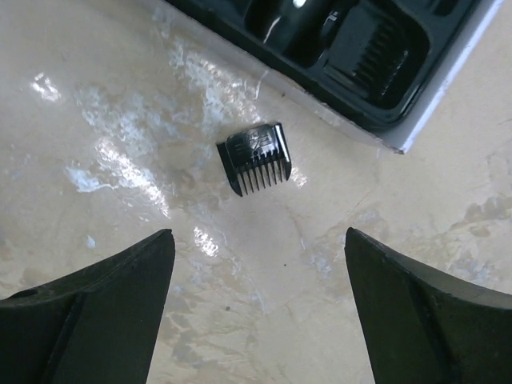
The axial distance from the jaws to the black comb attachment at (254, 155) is 9 cm.
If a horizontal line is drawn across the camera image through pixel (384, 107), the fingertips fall below it.
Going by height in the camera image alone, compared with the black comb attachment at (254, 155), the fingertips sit lower.
